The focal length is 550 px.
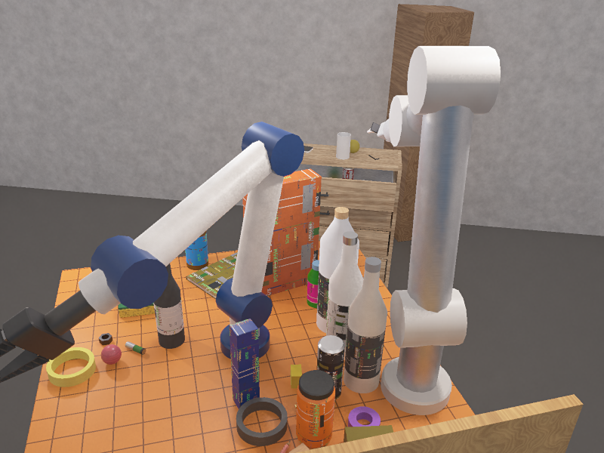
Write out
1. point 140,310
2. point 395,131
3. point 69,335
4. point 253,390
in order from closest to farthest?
point 69,335, point 253,390, point 395,131, point 140,310

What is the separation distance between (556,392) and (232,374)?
6.336ft

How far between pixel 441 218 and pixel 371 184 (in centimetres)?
152.5

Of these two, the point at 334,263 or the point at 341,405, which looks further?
the point at 334,263

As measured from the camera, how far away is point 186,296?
55.99 inches

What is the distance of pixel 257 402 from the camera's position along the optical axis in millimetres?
1079

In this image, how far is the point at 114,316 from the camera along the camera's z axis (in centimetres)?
134.1

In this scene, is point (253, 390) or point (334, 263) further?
point (334, 263)

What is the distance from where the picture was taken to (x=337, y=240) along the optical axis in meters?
1.190

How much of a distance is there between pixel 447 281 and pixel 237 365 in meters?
0.420

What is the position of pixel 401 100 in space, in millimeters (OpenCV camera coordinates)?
(207, -264, 1141)

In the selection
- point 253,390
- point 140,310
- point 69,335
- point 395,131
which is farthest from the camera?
point 140,310

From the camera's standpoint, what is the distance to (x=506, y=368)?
2573 mm

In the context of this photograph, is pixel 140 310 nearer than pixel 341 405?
No

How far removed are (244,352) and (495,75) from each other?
64.7 centimetres

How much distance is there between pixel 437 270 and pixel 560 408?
291 mm

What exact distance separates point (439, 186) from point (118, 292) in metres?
0.545

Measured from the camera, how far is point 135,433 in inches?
40.68

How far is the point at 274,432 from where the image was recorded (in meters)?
1.013

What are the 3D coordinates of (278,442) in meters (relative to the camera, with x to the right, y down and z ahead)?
(-0.045, 0.404, 1.024)

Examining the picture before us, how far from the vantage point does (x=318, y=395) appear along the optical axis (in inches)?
37.38

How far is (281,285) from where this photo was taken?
1.438m

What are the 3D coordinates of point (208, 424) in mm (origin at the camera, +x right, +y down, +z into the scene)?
(-182, 383, 1056)
